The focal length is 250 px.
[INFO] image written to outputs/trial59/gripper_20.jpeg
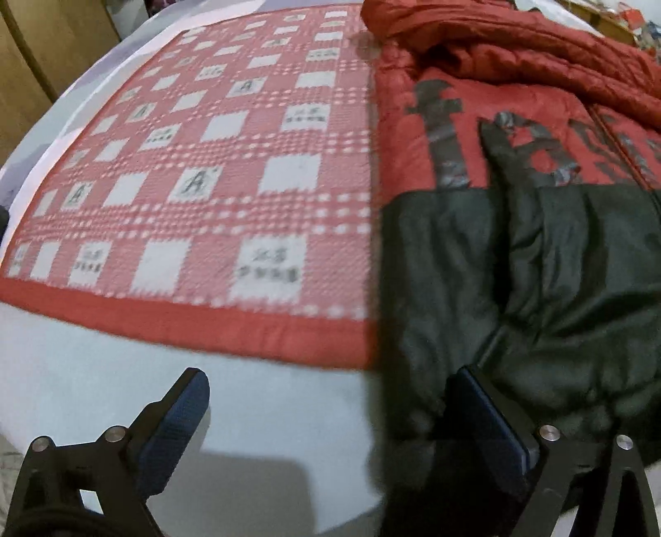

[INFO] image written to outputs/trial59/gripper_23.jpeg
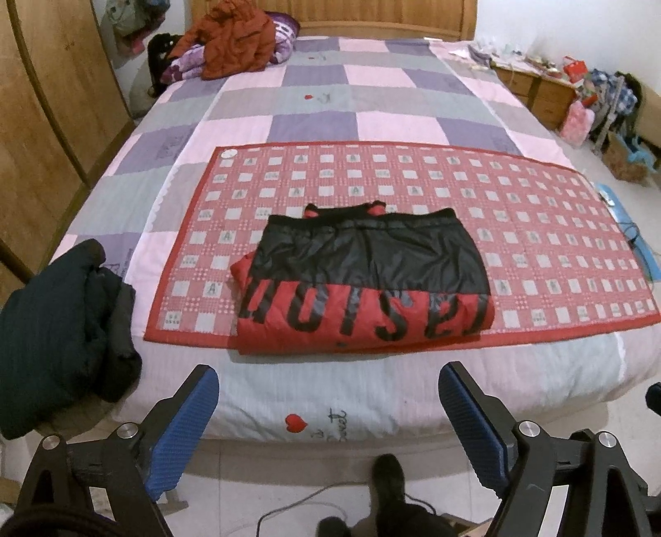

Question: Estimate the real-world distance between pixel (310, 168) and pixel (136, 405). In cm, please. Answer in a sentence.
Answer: The direct distance between pixel (310, 168) and pixel (136, 405) works out to 76.8cm.

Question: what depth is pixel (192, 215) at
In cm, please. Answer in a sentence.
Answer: Pixel (192, 215) lies at roughly 66.5cm from the camera.

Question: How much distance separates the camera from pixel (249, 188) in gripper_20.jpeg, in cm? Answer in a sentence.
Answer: Measured from the camera, pixel (249, 188) in gripper_20.jpeg is 17.3cm away.

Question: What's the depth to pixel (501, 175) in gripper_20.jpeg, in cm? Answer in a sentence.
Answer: Pixel (501, 175) in gripper_20.jpeg is at a depth of 11.8cm.

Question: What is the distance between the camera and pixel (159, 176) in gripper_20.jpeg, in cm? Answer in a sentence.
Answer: The depth at pixel (159, 176) in gripper_20.jpeg is 18.8cm.

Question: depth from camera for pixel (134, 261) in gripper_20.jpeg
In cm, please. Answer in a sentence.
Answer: Pixel (134, 261) in gripper_20.jpeg sits 15.4cm from the camera.

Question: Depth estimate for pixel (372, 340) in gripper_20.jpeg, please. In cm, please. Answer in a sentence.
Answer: The depth of pixel (372, 340) in gripper_20.jpeg is 12.8cm.

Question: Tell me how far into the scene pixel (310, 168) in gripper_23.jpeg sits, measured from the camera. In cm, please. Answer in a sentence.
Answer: The distance from the camera to pixel (310, 168) in gripper_23.jpeg is 74.4cm.

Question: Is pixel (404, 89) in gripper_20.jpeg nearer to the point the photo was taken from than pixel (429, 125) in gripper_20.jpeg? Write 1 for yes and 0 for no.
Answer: 0

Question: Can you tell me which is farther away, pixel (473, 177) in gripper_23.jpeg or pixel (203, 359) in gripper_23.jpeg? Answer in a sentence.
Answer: Comparing how far pixel (473, 177) in gripper_23.jpeg and pixel (203, 359) in gripper_23.jpeg are from the camera, the farther is pixel (473, 177) in gripper_23.jpeg.

